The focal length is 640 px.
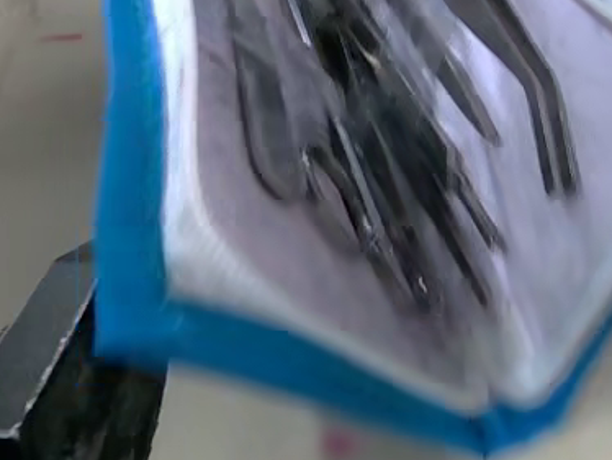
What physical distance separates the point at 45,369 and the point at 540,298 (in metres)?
0.07

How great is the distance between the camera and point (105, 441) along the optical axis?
0.07 meters

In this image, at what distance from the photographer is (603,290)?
8.5 centimetres

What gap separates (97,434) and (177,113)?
0.122ft

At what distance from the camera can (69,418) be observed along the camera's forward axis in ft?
0.21

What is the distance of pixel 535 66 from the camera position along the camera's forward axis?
0.09 metres

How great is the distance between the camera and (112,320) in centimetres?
6.7

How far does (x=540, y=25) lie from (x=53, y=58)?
0.22 m

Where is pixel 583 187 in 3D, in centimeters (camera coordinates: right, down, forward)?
(3.8, -0.6, 8.5)

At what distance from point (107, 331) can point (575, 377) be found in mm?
72

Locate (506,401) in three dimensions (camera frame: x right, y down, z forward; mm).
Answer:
(34, 29, 109)

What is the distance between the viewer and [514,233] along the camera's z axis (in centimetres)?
10.4

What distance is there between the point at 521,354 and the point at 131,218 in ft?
0.22

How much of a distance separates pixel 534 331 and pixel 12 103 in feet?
0.70

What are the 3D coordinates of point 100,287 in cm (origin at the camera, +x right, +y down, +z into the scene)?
(-2.1, 0.6, 6.7)

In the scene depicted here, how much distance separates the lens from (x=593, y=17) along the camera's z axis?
3.06 inches

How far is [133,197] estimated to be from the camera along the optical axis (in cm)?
7.2

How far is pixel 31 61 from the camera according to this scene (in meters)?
0.26
